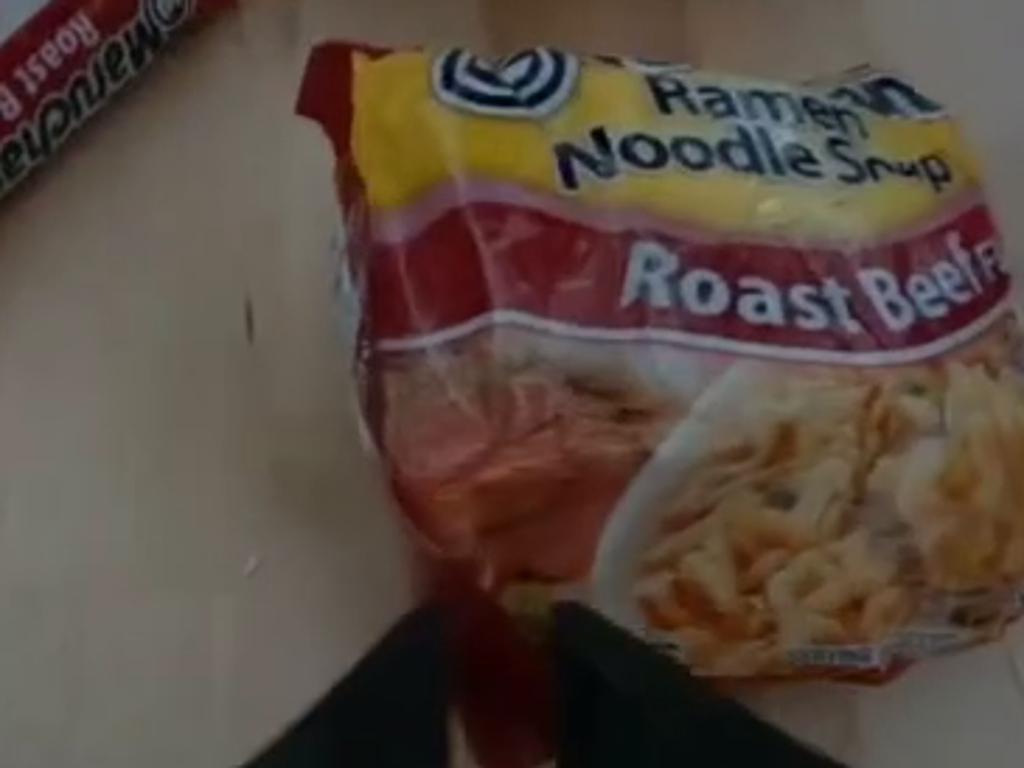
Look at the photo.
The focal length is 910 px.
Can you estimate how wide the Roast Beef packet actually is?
93 millimeters.

